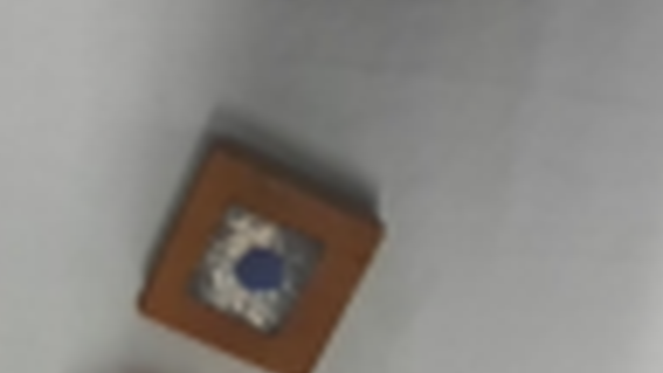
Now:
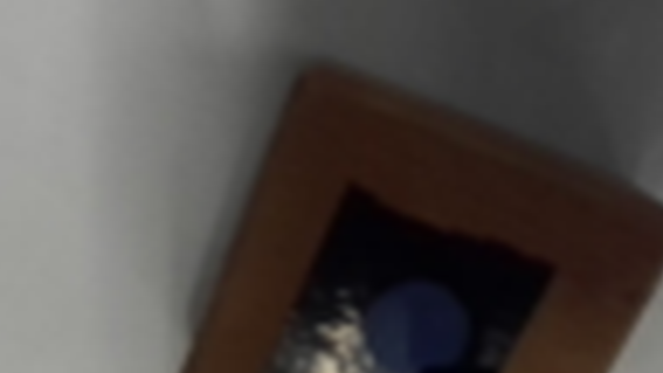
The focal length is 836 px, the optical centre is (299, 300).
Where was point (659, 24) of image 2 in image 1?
[389, 133]
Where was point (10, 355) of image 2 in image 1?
[44, 278]
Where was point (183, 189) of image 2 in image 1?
[148, 195]
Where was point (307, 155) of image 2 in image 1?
[213, 183]
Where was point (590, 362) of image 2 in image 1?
[343, 292]
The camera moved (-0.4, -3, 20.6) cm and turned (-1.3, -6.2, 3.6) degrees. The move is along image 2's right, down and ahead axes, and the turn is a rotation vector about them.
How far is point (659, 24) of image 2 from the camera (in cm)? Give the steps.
In image 1: (389, 133)
Lens distortion: small
Corrected for the turn = (389, 133) rotated by (1.3, 6.2, -3.6) degrees = (471, 102)
Disparity in x = 471 − 659 = -188 px
Pixels from centre = 471 − 299 = 172 px
Depth = (focal length × move right − pixels from centre × move ahead) ÷ disparity = (836 × (-0.4) − 172 × 20.6) ÷ (-188) = (-334.4 − 3543.2) ÷ (-188) = -3877.6 ÷ (-188) = 20.6 cm
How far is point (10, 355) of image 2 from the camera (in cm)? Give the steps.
In image 1: (44, 278)
Lens distortion: small
Corrected for the turn = (44, 278) rotated by (1.3, 6.2, -3.6) degrees = (138, 273)
Disparity in x = 138 − 10 = 128 px
Pixels from centre = 138 − 299 = -161 px
Depth = (focal length × move right − pixels from centre × move ahead) ÷ disparity = (836 × (-0.4) − (-161) × 20.6) ÷ 128 = (-334.4 − (-3316.6)) ÷ 128 = 2982.2 ÷ 128 = 23.3 cm
